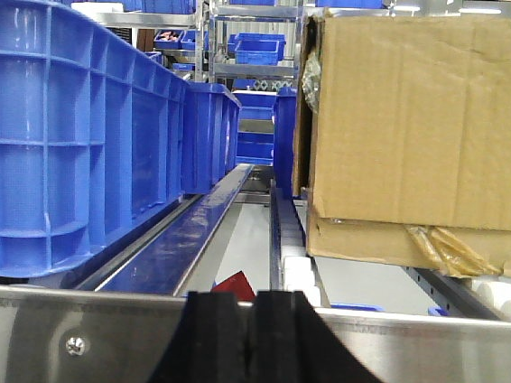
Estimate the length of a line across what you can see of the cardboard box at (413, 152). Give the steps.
Actual size ~ 18.8 cm
Opposite edges: (413, 18), (413, 266)
Size in the image = 266 - 18 = 248 px
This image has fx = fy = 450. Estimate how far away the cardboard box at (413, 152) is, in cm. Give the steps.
Depth = focal length * actual size / size in the image = 450 * 18.8 / 248 = 34.1 cm
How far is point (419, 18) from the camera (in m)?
0.326
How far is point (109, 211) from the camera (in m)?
0.355
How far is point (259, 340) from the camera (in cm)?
9.4
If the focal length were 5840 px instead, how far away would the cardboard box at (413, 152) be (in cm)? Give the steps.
Depth = focal length * actual size / size in the image = 5840 * 18.8 / 248 = 442.7 cm
